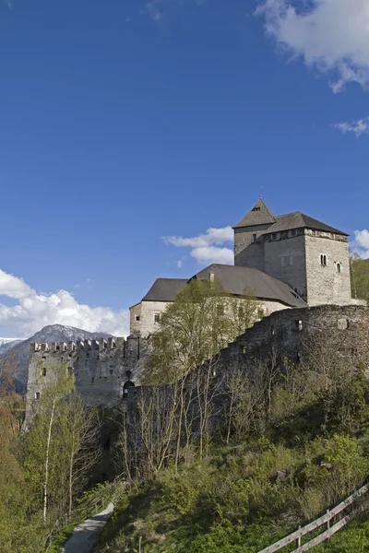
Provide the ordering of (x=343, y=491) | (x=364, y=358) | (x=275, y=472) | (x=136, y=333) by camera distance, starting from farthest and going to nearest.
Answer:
(x=136, y=333)
(x=364, y=358)
(x=275, y=472)
(x=343, y=491)

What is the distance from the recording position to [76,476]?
33188 mm

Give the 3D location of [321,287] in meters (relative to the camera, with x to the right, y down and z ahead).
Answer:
(13.17, 1.02, 57.19)

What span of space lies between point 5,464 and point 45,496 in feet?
9.79

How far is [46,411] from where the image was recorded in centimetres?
3709

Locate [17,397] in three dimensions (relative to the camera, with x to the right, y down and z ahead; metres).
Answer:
(-16.10, 11.73, 57.50)

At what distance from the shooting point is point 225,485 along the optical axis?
17672mm

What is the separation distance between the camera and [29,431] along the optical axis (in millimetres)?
40219

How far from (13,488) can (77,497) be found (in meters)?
6.57

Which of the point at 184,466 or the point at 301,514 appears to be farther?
the point at 184,466

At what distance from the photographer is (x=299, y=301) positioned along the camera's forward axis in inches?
2156

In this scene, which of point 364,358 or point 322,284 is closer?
point 364,358

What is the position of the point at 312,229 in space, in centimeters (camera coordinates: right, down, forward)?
(1255, -458, 5841)

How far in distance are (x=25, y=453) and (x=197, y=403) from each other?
1211 cm

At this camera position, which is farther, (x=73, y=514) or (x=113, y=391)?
(x=113, y=391)

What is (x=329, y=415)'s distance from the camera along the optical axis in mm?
20562

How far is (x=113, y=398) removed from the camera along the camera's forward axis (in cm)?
4362

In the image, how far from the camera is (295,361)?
85.5 ft

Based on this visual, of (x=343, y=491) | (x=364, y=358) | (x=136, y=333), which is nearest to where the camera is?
(x=343, y=491)

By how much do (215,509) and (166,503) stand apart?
323cm

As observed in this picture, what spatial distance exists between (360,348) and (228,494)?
10801 mm

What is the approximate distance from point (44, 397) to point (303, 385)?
1879 centimetres

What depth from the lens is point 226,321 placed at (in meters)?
39.8
